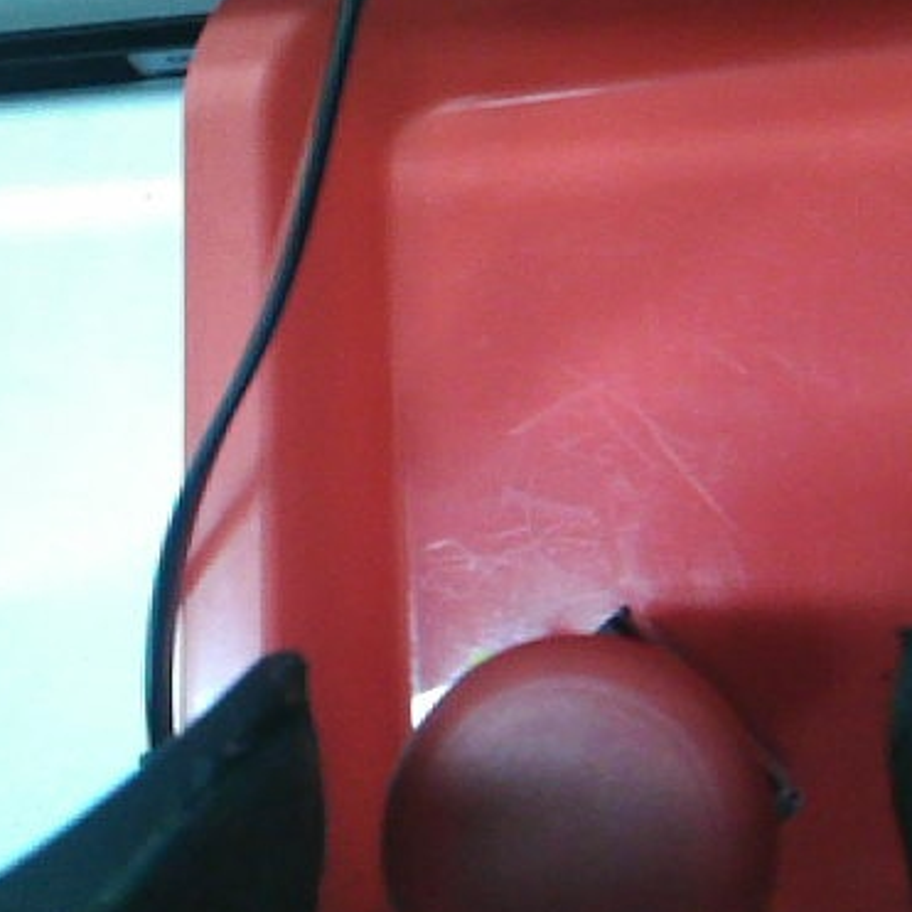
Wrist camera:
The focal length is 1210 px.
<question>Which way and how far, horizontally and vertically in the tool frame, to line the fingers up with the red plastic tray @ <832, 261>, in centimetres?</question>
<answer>Right by 3.6cm, then up by 2.3cm</answer>
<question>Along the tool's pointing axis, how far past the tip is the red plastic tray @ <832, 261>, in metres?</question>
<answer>0.099m</answer>
